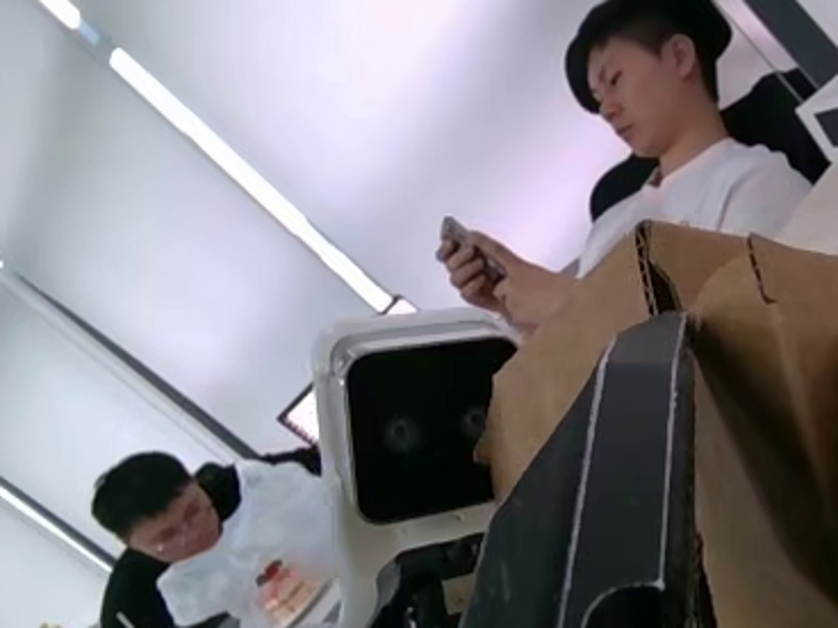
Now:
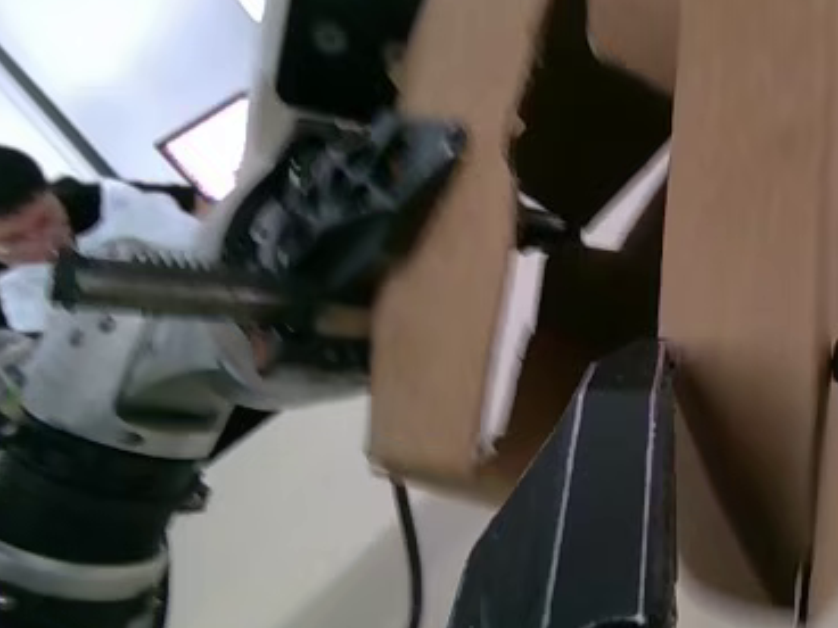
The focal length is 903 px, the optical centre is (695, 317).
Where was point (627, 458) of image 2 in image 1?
on the gripper
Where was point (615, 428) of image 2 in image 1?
on the gripper
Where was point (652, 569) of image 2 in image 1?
on the gripper
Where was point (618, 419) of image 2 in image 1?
on the gripper
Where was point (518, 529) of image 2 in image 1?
on the gripper
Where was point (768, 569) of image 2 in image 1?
on the gripper
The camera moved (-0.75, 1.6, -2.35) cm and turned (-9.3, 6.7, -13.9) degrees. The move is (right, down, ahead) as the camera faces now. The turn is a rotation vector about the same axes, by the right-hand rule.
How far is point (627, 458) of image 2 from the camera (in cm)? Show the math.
In image 1: it moves with the camera, so can't triangulate
Depth by eye: about 7.1 cm
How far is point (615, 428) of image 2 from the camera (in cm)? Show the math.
In image 1: it moves with the camera, so can't triangulate
Depth by eye: about 7.4 cm
